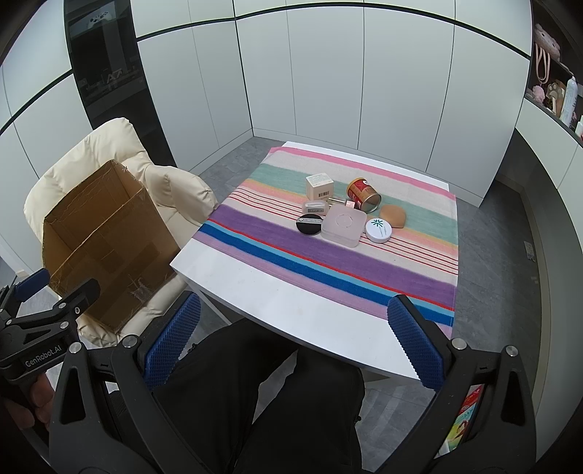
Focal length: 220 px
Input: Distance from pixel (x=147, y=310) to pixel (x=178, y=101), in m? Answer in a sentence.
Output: The distance of pixel (x=178, y=101) from pixel (x=147, y=310) is about 1.201 m.
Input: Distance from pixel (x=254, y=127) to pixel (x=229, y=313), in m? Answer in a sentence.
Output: The distance of pixel (x=229, y=313) from pixel (x=254, y=127) is about 1.555 m.
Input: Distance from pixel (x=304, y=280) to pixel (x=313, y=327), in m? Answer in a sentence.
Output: The distance of pixel (x=313, y=327) from pixel (x=304, y=280) is about 0.088 m.
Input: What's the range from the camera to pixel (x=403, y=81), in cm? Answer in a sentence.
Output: The estimated depth of pixel (x=403, y=81) from the camera is 88.8 cm.
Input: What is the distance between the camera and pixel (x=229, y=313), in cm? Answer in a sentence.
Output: The depth of pixel (x=229, y=313) is 61.6 cm.
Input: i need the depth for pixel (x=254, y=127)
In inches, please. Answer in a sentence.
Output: Pixel (x=254, y=127) lies at roughly 67.4 in from the camera.
